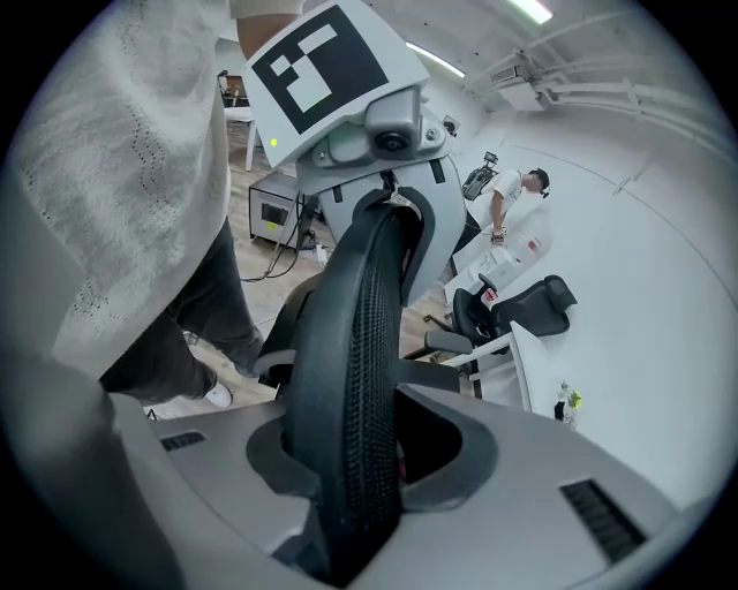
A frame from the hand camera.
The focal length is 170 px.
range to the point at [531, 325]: 1.21 m
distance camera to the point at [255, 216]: 1.25 m
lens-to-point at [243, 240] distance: 1.42 m
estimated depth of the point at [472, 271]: 1.98 m
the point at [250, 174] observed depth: 1.99 m
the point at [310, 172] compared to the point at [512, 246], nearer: the point at [310, 172]
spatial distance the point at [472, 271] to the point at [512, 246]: 0.56 m
